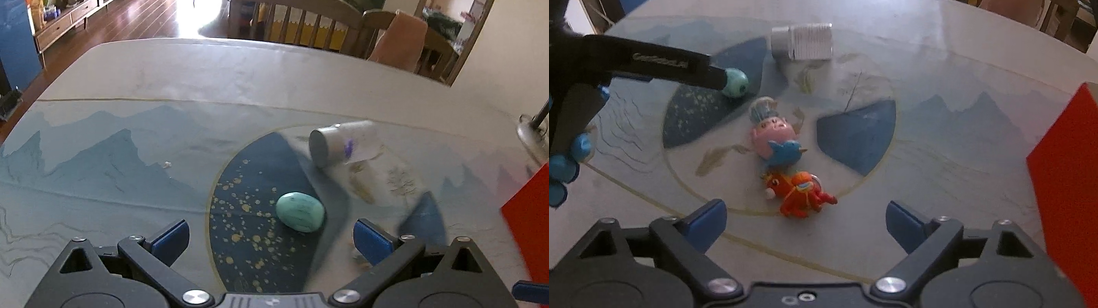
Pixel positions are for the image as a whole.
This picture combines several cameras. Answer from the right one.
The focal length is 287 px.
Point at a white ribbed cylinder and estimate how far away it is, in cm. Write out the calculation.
Location: (802, 41)
Edges: (769, 43), (832, 41)
Size in the image = √((832 - 769)² + (43 - 41)²) = 63 px
Real size ≈ 6.9 cm
Depth = focal length · real size / size in the image = 287 · 6.9 / 63 = 31.4 cm
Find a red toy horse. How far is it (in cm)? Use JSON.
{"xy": [800, 192], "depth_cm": 20.8}
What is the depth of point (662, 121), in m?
0.28
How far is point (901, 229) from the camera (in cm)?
11.5
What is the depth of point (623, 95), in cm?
31.5
